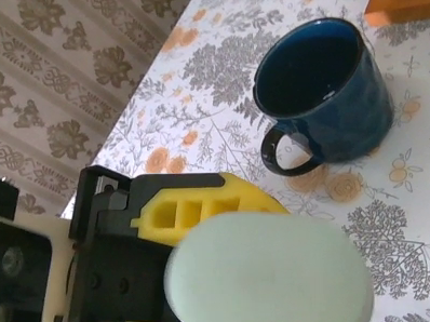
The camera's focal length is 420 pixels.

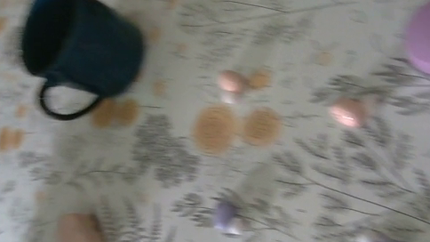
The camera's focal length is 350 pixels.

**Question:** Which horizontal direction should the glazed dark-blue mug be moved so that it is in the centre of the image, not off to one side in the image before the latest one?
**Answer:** left

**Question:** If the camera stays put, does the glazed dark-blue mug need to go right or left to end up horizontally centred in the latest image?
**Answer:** right

